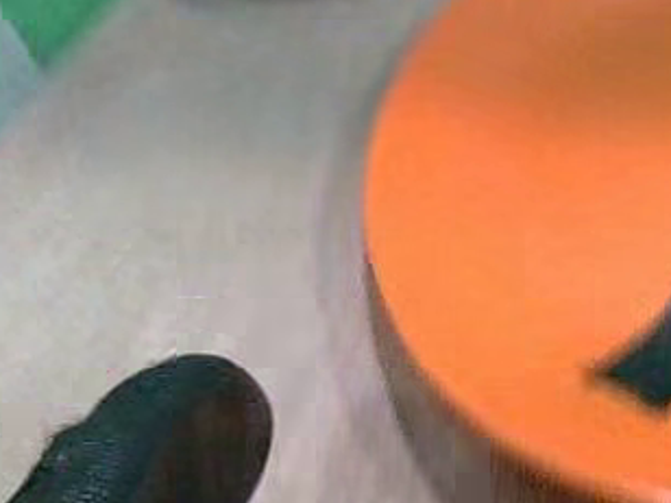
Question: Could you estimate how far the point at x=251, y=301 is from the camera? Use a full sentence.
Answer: The picture puts the point at x=251, y=301 at a depth of 228 millimeters.

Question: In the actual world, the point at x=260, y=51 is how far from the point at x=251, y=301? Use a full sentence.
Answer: The actual distance between the point at x=260, y=51 and the point at x=251, y=301 is close to 115 millimeters.

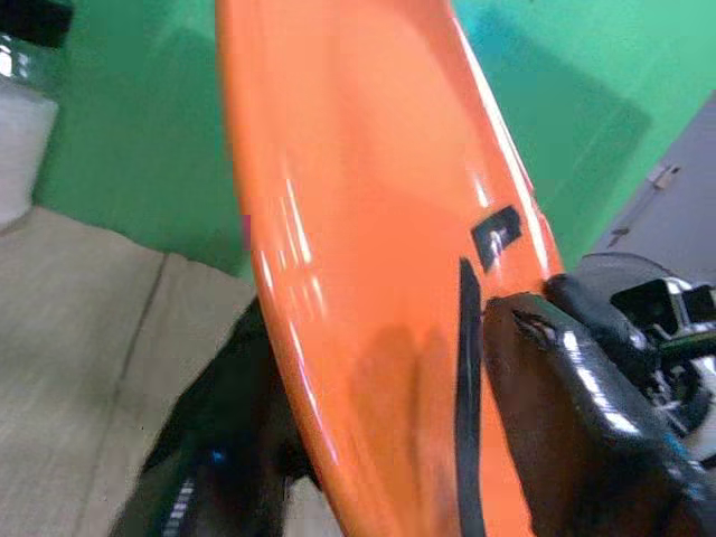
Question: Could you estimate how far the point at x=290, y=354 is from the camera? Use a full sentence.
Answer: The picture puts the point at x=290, y=354 at a depth of 62 millimeters.

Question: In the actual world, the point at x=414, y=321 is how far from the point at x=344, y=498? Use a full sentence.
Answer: The actual distance between the point at x=414, y=321 and the point at x=344, y=498 is close to 52 millimeters.

